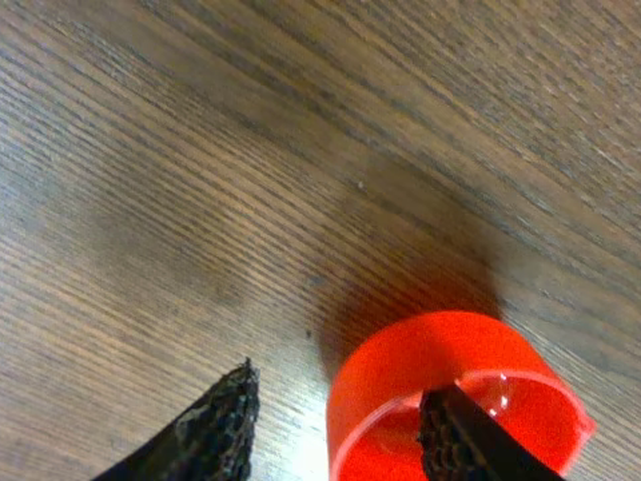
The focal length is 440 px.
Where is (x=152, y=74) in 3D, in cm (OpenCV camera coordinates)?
(-3.5, -3.5, 9.4)

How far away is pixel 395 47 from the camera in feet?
0.311

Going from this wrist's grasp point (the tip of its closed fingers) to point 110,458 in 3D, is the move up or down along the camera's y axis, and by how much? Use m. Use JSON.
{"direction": "down", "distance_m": 0.027}

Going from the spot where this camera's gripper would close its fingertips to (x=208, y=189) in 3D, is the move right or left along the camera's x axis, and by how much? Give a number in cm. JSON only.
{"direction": "left", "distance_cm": 3.1}

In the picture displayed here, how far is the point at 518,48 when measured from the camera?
0.096 meters

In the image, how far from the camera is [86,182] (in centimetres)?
10.0

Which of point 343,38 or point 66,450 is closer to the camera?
point 343,38

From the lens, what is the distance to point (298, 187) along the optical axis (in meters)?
0.103

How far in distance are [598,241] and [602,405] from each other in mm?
56

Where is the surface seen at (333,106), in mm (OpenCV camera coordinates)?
(3, -30, 98)

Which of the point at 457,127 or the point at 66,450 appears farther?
the point at 66,450

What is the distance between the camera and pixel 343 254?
0.109m

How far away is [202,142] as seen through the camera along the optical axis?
9.9 cm

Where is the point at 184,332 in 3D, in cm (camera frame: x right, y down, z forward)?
(-3.5, 2.3, 11.3)

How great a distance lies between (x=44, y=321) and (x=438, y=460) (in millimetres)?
98

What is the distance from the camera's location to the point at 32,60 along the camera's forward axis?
92mm

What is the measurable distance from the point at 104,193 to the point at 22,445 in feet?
0.250

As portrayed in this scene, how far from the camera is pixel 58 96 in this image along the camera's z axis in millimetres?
94

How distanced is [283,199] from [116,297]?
0.048m

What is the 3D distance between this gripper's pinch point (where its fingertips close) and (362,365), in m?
0.013

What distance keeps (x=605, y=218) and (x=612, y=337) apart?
0.125ft

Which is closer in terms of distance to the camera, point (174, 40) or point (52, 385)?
point (174, 40)

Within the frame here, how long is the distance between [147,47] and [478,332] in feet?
0.321

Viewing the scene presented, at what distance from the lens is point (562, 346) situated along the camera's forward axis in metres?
0.122

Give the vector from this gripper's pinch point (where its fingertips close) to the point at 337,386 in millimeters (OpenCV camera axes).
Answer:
(0, 4, 18)
